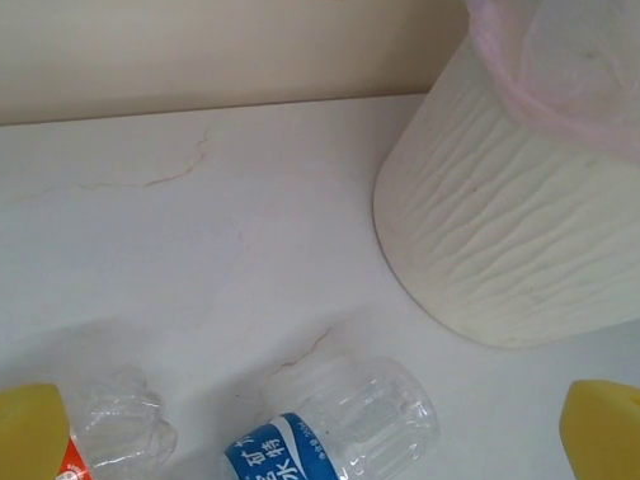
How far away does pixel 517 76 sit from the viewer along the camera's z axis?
269 millimetres

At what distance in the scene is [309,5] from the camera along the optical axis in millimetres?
377

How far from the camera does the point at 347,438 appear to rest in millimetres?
321

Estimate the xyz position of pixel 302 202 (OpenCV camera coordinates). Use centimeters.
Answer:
(-1.4, -3.2, 42.0)

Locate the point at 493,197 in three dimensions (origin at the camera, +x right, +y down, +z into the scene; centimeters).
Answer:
(10.7, -2.7, 31.1)

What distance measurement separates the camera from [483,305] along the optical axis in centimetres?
37.0

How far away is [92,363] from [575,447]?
292 millimetres

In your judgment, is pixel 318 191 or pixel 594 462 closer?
pixel 594 462

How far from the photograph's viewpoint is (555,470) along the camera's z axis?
1.266ft

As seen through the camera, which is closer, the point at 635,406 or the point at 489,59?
the point at 635,406

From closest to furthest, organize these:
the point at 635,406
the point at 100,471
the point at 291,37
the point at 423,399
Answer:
the point at 635,406 < the point at 100,471 < the point at 423,399 < the point at 291,37

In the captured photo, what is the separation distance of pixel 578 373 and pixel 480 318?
4.99 inches

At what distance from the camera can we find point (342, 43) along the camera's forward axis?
42.9 centimetres

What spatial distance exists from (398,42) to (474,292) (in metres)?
0.241

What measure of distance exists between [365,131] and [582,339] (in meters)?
0.274

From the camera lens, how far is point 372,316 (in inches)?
15.50

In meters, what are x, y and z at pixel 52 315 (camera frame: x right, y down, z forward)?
(-0.172, 0.048, 0.316)

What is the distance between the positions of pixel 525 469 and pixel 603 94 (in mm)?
279

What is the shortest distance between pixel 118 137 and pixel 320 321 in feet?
0.702

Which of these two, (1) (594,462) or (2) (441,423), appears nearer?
(1) (594,462)

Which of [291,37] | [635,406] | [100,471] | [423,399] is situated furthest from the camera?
[291,37]

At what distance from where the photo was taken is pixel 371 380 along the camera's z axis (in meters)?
0.365

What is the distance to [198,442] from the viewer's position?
0.311 metres
